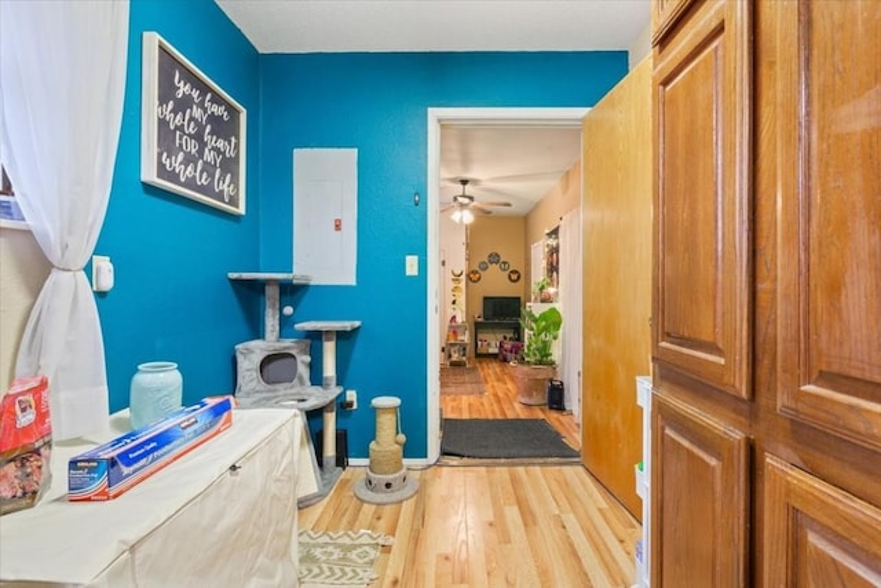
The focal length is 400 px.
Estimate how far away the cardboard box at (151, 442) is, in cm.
87.8
